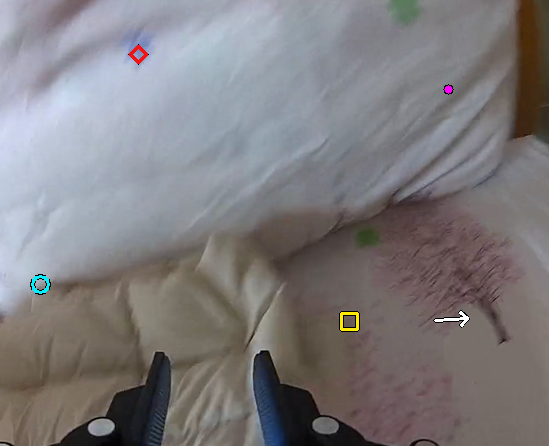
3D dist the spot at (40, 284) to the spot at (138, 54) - 0.18 metres
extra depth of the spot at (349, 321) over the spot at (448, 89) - 0.04 metres
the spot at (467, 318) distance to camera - 0.20 metres
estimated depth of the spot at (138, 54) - 0.14 metres
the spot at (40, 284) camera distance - 0.21 metres
